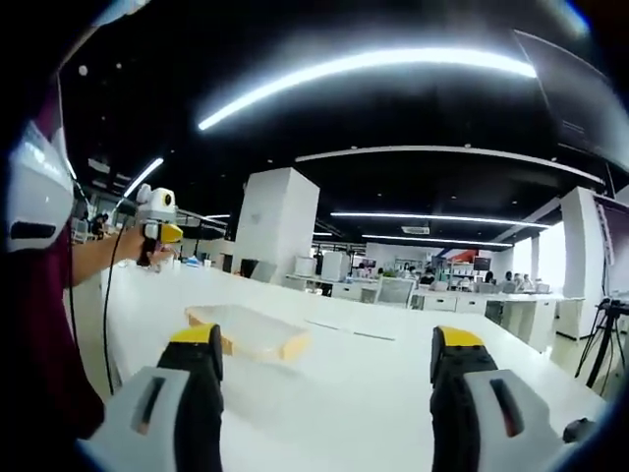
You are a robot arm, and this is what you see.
Question: With the point at column 207, row 133 as zero, what's the depth of the point at column 328, row 204? Measure in m.
Answer: About 2.62 m further away.

Question: Give me the range from the camera to the point at column 324, row 333. Measure in m.
Answer: The point at column 324, row 333 sits about 0.56 m away.

Question: Say how far the point at column 496, row 196 is from the point at column 207, row 133. Measure in m.
Answer: My estimate is 5.65 m.

Question: depth of the point at column 229, row 85
Measure in m.
Answer: That's 1.80 m.

